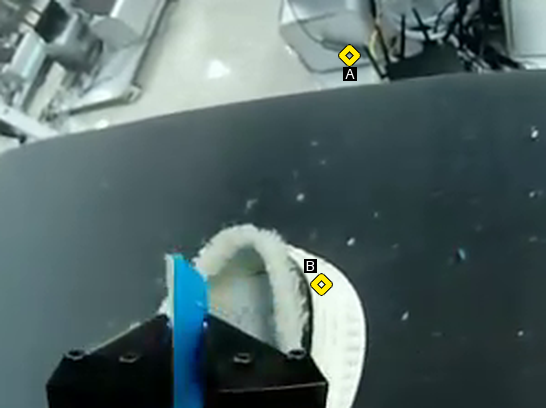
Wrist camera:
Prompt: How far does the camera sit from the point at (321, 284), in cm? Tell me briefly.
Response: The depth is 13.7 centimeters.

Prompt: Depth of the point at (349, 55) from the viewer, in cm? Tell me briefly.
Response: The point at (349, 55) sits about 94.5 centimeters away.

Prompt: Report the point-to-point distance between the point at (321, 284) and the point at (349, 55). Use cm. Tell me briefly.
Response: ~92.4 centimeters

